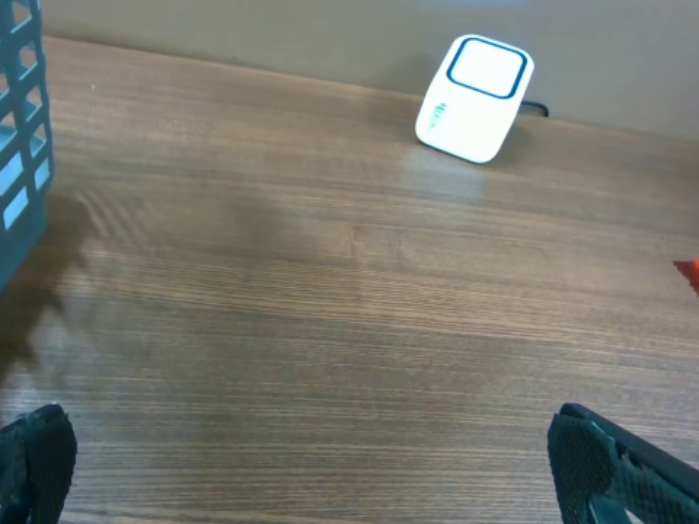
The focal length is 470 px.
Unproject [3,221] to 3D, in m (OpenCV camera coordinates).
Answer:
(-0.181, -0.021, 0.234)

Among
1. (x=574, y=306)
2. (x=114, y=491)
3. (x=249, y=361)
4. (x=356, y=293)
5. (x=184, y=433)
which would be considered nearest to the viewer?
(x=114, y=491)

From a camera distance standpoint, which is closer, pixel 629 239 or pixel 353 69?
pixel 629 239

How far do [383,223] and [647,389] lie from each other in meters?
0.217

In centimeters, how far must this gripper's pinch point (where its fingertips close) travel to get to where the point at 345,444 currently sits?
16.5

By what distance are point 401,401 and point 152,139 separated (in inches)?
12.39

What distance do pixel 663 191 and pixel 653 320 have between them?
0.243 meters

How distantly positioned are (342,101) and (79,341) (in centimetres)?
40.2

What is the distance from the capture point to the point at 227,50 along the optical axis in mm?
556

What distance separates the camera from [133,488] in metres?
0.207

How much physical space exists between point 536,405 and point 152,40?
55.2 centimetres

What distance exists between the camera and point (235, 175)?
1.312 ft

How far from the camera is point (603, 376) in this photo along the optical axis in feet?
1.064

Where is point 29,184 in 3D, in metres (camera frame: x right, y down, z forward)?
(-0.183, -0.045, 0.257)

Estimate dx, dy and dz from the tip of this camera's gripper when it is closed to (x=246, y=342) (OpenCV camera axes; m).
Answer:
(-0.055, 0.014, 0.185)

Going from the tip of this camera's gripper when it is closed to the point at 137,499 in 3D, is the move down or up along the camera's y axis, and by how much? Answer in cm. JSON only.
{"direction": "down", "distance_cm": 7.3}

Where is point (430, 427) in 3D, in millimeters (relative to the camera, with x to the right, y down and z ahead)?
(45, 92, 266)

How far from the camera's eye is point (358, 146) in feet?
1.574

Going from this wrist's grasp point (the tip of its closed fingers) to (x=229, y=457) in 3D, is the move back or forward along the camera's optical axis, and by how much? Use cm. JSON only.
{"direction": "forward", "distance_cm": 13.3}

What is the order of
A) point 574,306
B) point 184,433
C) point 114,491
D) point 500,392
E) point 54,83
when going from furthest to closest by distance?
point 54,83 → point 574,306 → point 500,392 → point 184,433 → point 114,491

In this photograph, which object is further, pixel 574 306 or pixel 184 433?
pixel 574 306

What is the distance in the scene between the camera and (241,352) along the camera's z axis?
0.274m

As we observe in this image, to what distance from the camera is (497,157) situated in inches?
20.72

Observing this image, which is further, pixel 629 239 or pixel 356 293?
pixel 629 239

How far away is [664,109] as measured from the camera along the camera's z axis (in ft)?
2.139

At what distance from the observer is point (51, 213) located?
0.321 m

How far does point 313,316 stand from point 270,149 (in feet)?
0.670
